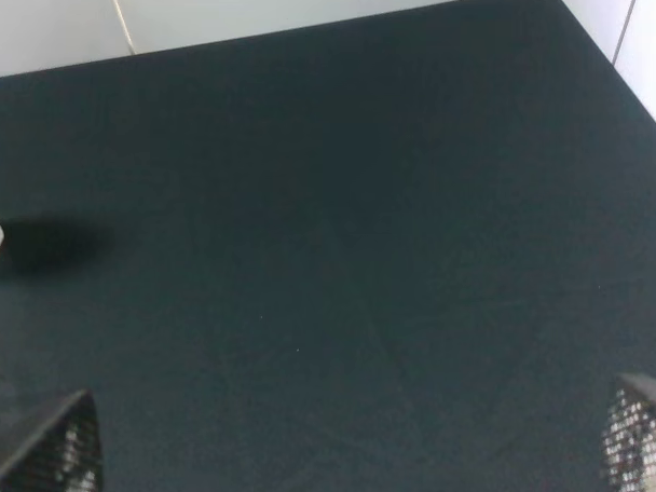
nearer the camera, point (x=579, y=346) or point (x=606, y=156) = point (x=579, y=346)
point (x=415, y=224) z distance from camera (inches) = 19
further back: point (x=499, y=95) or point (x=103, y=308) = point (x=499, y=95)
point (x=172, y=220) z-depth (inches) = 20
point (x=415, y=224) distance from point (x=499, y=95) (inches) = 7
